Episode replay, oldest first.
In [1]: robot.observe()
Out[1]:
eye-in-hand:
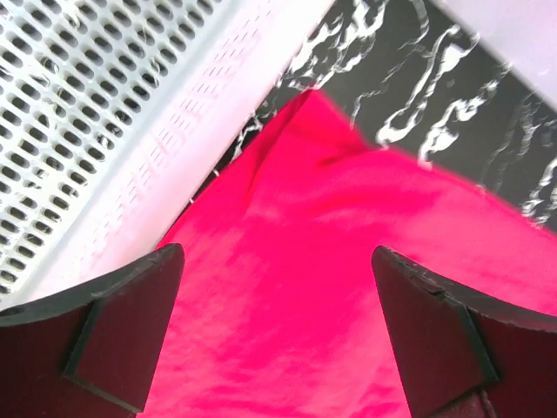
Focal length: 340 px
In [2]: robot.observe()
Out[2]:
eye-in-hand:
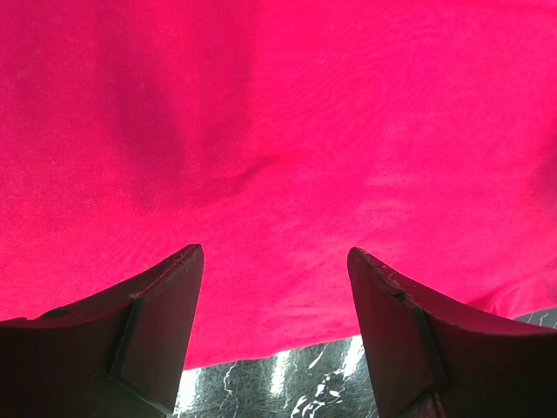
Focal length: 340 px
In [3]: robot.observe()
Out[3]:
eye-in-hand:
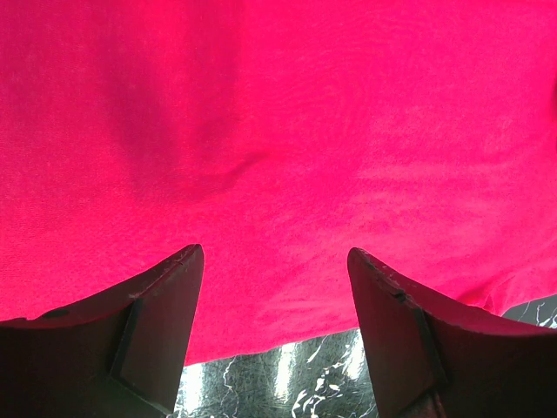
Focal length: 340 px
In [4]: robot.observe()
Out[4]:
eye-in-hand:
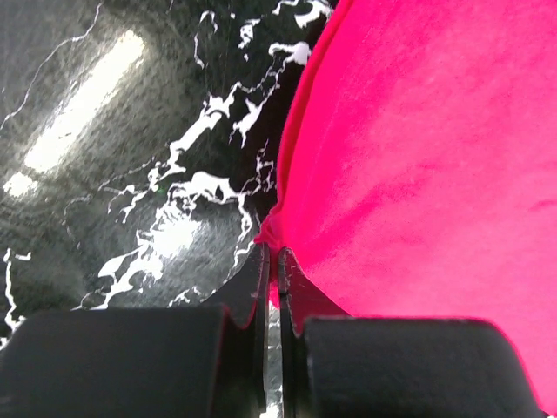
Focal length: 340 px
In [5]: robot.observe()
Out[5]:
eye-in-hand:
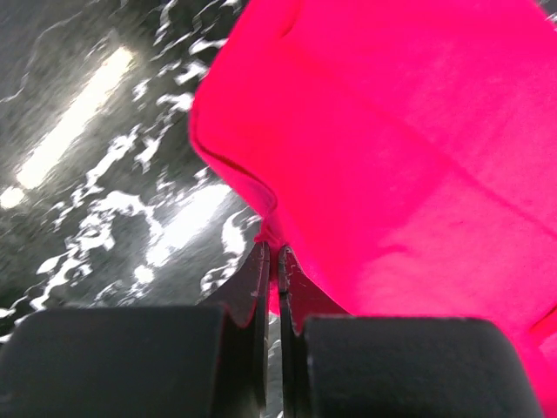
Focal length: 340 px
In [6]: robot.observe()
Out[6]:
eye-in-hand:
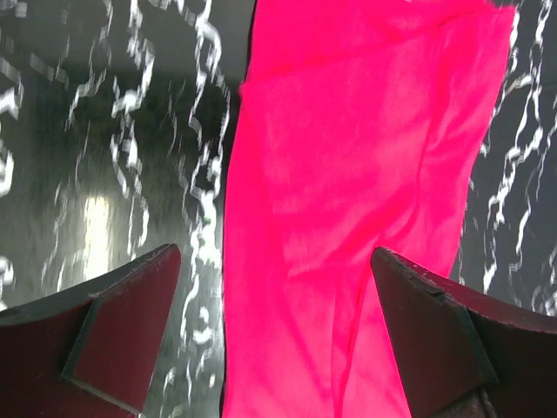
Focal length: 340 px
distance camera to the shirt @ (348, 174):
30.7 cm.
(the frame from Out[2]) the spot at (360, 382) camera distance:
30.7 cm.
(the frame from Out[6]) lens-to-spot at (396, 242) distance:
33.3 cm.
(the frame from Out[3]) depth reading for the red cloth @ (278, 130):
18.2 cm.
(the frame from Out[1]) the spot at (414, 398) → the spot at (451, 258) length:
21.7 cm.
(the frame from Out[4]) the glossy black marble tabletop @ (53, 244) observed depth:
16.7 cm.
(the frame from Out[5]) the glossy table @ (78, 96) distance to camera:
19.9 cm.
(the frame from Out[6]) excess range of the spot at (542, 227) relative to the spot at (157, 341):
27.0 cm.
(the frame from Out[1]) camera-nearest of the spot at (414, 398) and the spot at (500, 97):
The spot at (414, 398).
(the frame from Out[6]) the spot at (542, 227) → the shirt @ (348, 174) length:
26.8 cm.
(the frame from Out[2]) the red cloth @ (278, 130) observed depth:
17.4 cm.
